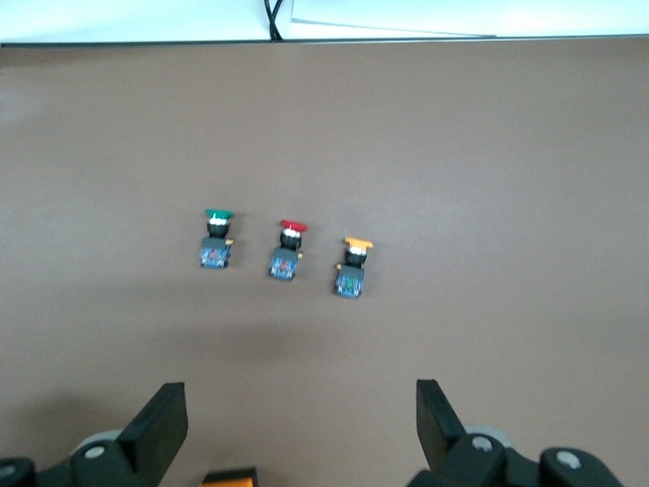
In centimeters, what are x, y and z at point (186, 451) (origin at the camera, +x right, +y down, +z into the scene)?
(-19.9, 29.2, 55.0)

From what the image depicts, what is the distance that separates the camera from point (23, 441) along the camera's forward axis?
553mm

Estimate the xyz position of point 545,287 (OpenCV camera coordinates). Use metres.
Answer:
(0.301, 0.059, 0.539)

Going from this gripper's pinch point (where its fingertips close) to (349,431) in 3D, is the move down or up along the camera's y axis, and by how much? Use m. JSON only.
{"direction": "down", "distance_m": 0.201}

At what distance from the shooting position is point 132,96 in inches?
21.81

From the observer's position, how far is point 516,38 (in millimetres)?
544

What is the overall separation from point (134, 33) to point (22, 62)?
16.8cm

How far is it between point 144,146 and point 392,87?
0.359 metres

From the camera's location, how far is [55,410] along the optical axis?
553 millimetres

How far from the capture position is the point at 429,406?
0.419 feet

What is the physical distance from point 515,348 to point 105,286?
0.581m

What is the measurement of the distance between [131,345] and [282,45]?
0.474m

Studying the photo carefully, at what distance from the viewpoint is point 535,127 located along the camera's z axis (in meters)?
0.540

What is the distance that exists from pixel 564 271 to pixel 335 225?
0.323m

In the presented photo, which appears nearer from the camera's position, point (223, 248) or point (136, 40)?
point (223, 248)

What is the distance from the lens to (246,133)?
54.9 centimetres

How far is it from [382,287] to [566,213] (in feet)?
0.898

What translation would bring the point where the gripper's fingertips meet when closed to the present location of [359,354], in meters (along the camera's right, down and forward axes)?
(0.056, 0.092, 0.381)

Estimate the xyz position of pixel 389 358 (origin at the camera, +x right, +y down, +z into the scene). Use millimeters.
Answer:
(87, 158, 544)

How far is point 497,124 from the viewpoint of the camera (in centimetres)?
54.1

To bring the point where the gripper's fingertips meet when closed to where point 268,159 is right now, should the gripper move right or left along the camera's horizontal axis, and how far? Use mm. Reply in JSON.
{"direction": "left", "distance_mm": 71}

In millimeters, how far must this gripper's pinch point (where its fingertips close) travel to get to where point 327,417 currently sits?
423

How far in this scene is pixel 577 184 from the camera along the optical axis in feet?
1.765
